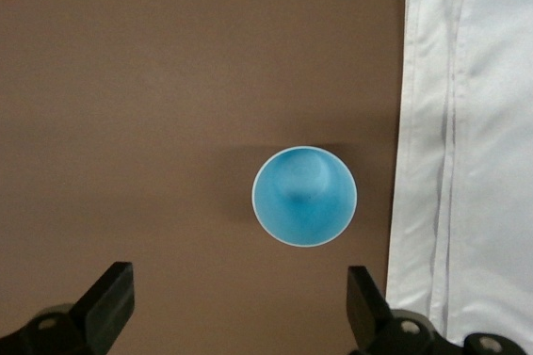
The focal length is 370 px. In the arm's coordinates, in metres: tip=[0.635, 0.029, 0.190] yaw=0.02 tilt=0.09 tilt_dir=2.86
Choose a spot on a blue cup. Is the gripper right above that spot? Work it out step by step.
Blue cup: pixel (303, 187)
Going straight down, the gripper lands at: (264, 215)
Gap right in the picture ≈ 0.032 m
Gap up in the picture ≈ 0.007 m
Picture right, in the arm's axes = (cos(yaw), sin(yaw)) = (cos(0.02), sin(0.02)) = (1.000, 0.020)
Picture up, in the arm's axes = (-sin(yaw), cos(yaw)) = (-0.020, 1.000)
Move = gap right × picture right + gap up × picture up = 0.032 × (1.000, 0.020) + 0.007 × (-0.020, 1.000) = (0.032, 0.008) m
Goal = tip + move = (0.635, 0.029) + (0.032, 0.008) = (0.667, 0.037) m
Length of the move = √(0.032² + 0.008²) = 0.033 m
Lined up (within 0.02 m)? 0.033 ≥ 0.02, so no
